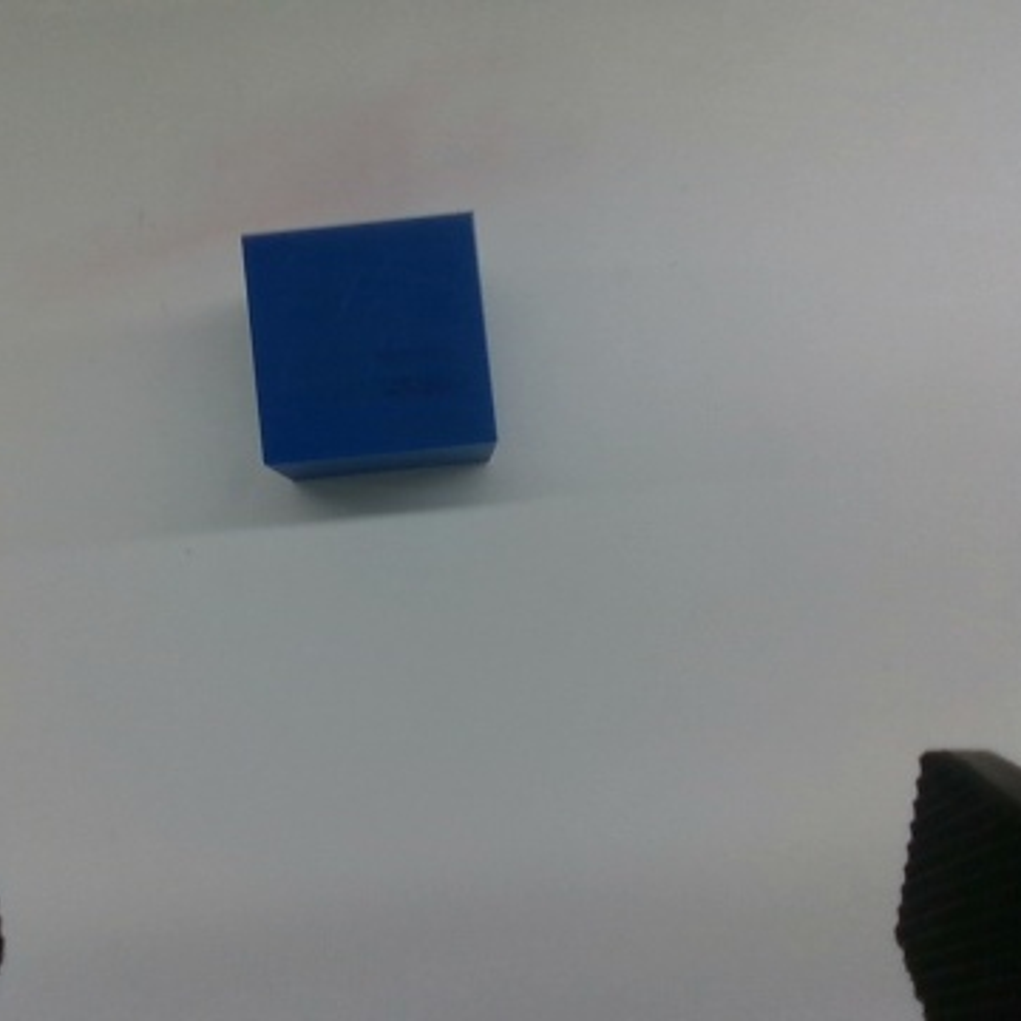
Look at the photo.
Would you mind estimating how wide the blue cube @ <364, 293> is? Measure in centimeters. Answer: 4.7 centimeters
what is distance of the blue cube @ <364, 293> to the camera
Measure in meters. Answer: 0.265 meters
